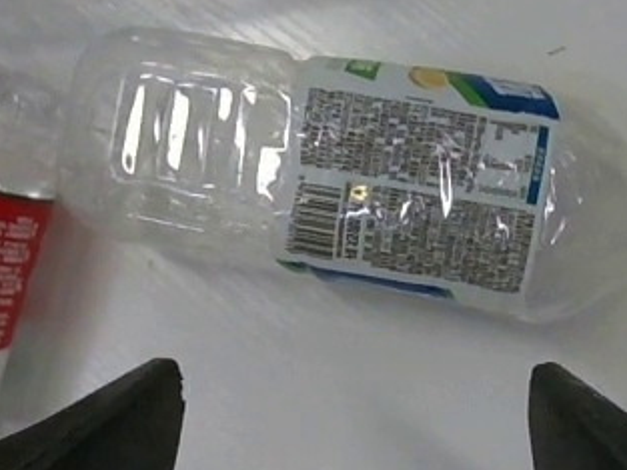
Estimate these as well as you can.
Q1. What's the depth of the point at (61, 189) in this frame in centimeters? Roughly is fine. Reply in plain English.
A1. The estimated depth of the point at (61, 189) from the camera is 24 centimeters.

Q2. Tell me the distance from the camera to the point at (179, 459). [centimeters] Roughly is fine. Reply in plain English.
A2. The camera is separated from the point at (179, 459) by 29 centimeters.

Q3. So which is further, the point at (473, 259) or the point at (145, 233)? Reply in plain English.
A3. As for the point at (473, 259) and the point at (145, 233), the farther away is the point at (145, 233).

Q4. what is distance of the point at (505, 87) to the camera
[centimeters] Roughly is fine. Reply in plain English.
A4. In this image, the depth of the point at (505, 87) is roughly 22 centimeters.

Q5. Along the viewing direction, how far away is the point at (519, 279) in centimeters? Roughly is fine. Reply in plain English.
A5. From the viewpoint of this photo, the point at (519, 279) is 21 centimeters away.

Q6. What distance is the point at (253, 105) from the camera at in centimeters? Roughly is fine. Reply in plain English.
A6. Along the camera's viewing axis, the point at (253, 105) is 22 centimeters out.

